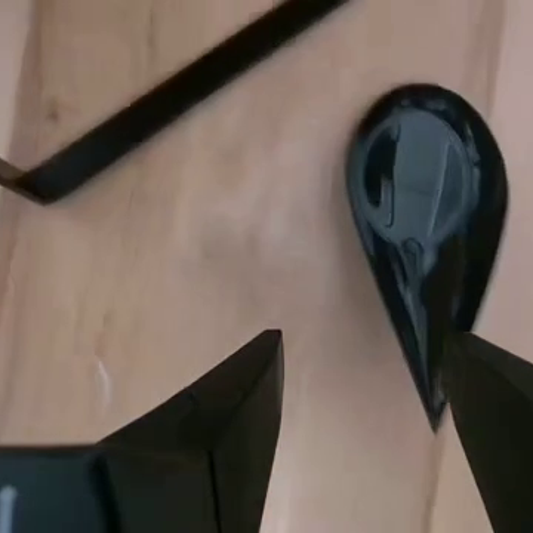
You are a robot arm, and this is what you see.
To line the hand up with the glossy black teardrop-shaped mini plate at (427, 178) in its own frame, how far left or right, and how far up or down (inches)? right: 0.8 in, then up: 1.3 in
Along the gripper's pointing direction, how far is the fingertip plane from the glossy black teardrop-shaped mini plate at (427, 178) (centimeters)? about 4.4 cm
